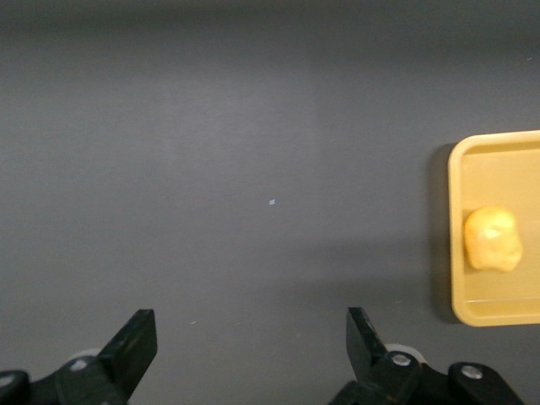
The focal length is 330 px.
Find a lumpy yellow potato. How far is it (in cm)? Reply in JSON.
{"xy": [494, 246], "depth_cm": 41.6}
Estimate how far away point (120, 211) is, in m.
0.476
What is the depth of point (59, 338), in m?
0.494
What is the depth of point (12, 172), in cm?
47.6
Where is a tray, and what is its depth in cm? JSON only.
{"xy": [494, 169], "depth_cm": 45.2}
